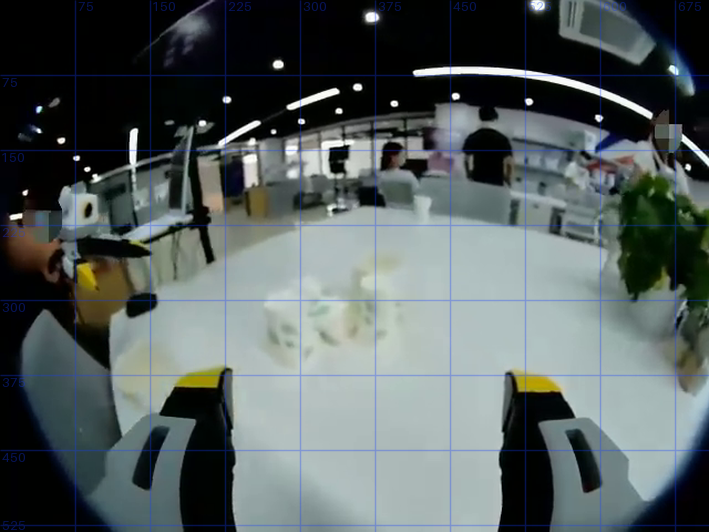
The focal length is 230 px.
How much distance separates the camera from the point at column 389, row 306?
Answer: 289 millimeters
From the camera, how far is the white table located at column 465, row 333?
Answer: 321 millimeters
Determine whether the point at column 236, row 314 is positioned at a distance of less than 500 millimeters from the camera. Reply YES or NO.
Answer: YES
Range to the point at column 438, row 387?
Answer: 236 millimeters
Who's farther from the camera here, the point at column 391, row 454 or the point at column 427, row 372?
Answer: the point at column 427, row 372
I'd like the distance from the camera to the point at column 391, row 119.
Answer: 5761 millimeters
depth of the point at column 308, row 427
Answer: 194 millimeters
